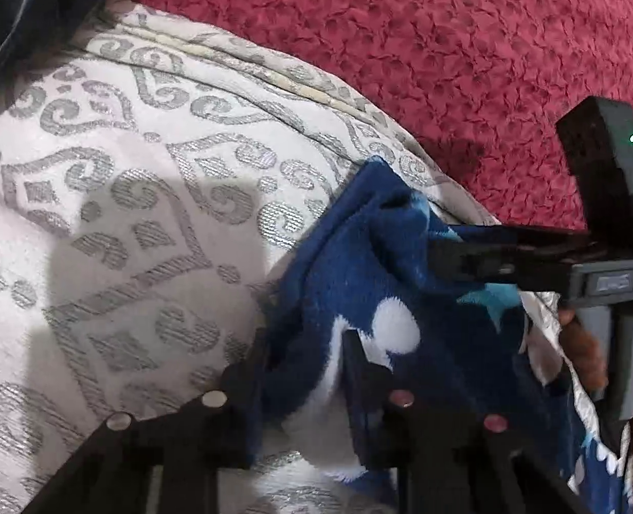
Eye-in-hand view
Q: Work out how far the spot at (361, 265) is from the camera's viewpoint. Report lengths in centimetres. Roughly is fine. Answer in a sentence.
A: It's about 16 cm away.
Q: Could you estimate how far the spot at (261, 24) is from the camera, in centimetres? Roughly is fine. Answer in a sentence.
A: The spot at (261, 24) sits about 21 cm away.
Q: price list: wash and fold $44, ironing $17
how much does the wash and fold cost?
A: the wash and fold costs $44.
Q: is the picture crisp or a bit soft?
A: it's a bit soft and grainy, though you can still make things out.
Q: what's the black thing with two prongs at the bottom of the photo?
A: a gripper
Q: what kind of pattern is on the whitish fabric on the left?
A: silvery grey scrolls and diamonds
